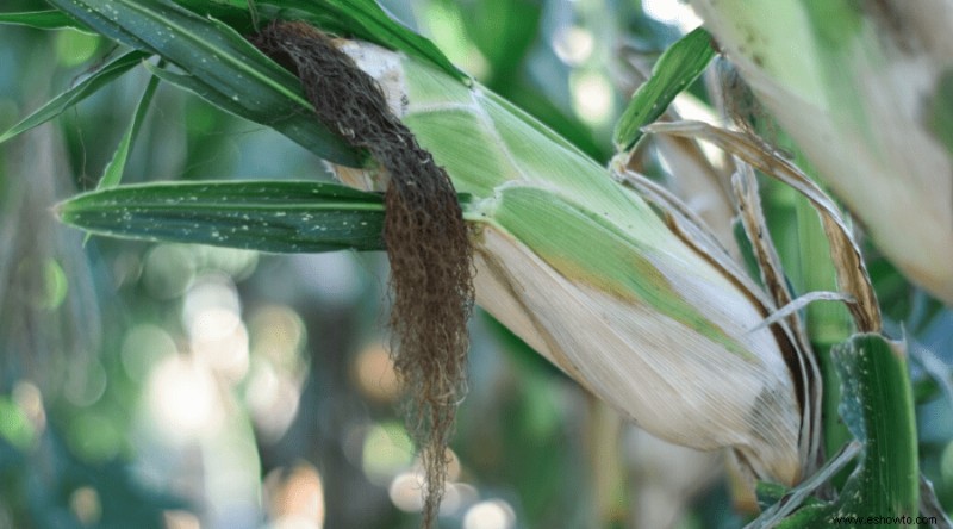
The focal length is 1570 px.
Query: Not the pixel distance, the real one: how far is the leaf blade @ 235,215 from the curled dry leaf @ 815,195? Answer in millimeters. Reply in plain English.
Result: They're about 196 mm apart.
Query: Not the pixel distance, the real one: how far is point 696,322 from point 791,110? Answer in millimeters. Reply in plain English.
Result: They're about 103 mm apart.
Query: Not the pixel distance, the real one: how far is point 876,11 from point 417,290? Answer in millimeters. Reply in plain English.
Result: They're about 172 mm apart.
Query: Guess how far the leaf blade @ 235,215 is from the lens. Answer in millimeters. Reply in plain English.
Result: Close to 498 mm.
